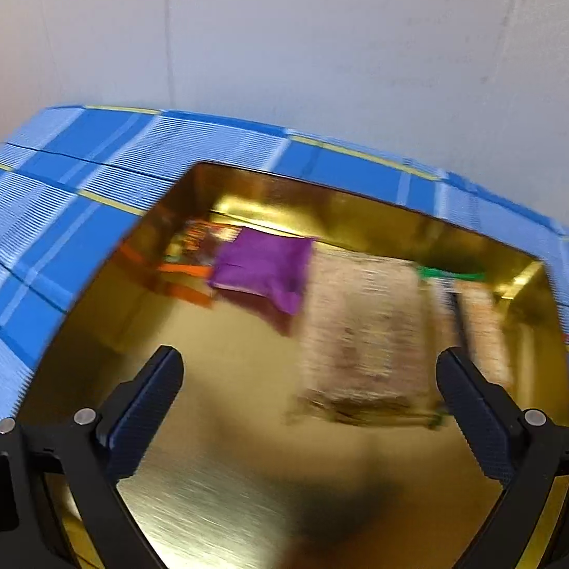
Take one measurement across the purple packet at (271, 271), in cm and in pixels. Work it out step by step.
Real span ~ 6.1 cm
Endpoints: (214, 258), (306, 279)
Span in pixels = sqrt((306 - 214)**2 + (279 - 258)**2) = 94 px
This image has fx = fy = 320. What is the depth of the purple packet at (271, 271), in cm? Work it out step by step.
Depth = focal length * real span / span in pixels = 320 * 6.1 / 94 = 20.8 cm
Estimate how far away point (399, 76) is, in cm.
30.1
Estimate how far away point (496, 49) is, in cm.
23.9
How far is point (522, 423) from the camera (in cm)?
6.0
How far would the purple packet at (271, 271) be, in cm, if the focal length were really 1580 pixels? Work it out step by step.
Depth = focal length * real span / span in pixels = 1580 * 6.1 / 94 = 102.5 cm
